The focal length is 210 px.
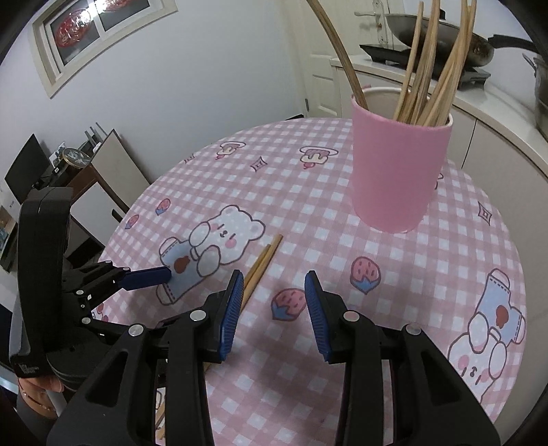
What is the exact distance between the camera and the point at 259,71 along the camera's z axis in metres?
1.245

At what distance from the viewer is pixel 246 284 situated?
17.5 cm

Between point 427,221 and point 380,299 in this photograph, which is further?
point 427,221

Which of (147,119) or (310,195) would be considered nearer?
(310,195)

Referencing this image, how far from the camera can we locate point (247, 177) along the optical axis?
271 millimetres

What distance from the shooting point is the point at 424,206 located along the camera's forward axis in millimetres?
151

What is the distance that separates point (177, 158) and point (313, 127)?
1.421 m

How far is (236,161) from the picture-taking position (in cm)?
30.3

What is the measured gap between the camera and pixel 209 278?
19.1cm

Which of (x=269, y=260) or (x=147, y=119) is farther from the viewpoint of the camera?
(x=147, y=119)

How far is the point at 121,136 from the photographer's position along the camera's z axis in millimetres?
1106

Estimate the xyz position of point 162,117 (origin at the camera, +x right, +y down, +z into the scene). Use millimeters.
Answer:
(-760, -734, 1187)

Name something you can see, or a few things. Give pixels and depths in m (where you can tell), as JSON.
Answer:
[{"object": "round table", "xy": [425, 291], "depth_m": 0.132}, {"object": "monitor", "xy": [26, 165]}, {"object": "pink cup", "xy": [397, 168], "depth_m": 0.122}, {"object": "counter", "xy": [497, 103]}]

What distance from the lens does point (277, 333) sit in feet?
0.479

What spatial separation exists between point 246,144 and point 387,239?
25.9 cm

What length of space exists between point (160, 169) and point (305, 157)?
1510 millimetres

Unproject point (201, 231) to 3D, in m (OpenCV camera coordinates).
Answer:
(-0.081, 0.008, 0.231)

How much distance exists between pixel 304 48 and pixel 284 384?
161.0cm
